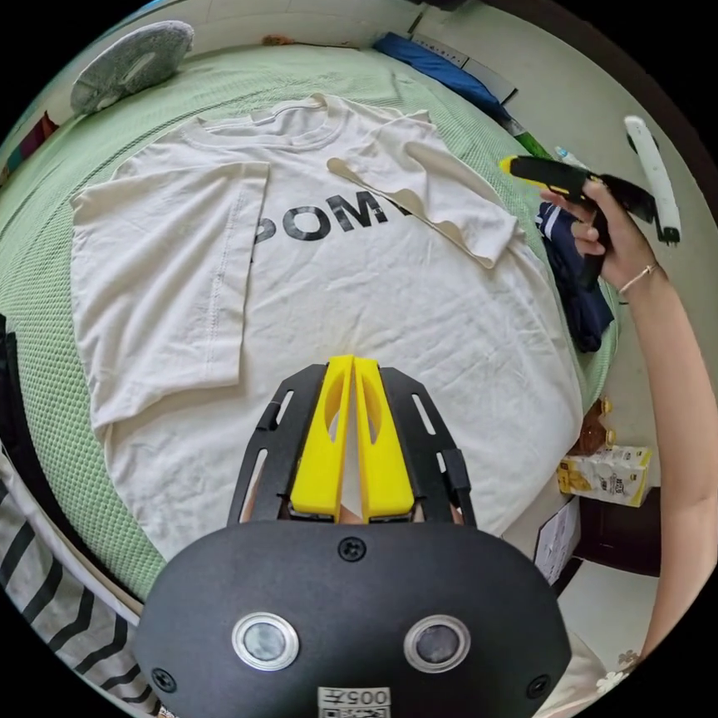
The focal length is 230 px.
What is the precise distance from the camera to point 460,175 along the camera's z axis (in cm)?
29.1

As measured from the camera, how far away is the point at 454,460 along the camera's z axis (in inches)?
2.86

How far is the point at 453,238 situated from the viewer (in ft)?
0.790

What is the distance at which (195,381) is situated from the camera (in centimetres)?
14.6

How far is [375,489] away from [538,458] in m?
0.314

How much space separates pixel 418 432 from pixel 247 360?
148 millimetres

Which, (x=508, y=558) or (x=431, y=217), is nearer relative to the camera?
(x=508, y=558)

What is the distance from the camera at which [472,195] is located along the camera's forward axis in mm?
284

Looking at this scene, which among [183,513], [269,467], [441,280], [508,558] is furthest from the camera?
[441,280]

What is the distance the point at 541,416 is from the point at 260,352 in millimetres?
345

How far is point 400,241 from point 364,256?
46mm

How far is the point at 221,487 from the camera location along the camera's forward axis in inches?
5.98

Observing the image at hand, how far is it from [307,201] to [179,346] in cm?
18.7

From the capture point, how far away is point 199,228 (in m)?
0.172

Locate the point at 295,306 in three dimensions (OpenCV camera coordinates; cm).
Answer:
(-5.4, -4.5, 19.2)

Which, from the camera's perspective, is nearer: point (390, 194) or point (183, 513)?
point (183, 513)

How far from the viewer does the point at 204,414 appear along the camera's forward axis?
0.158 meters

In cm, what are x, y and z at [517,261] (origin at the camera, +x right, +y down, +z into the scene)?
(22.0, -13.8, 26.7)

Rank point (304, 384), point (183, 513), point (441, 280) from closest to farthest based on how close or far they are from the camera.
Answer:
1. point (304, 384)
2. point (183, 513)
3. point (441, 280)

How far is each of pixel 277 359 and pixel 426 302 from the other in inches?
5.91

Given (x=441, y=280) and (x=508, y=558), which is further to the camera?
(x=441, y=280)

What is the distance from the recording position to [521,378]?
24.8cm

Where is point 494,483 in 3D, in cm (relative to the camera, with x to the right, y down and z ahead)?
(15.8, 14.0, 21.9)
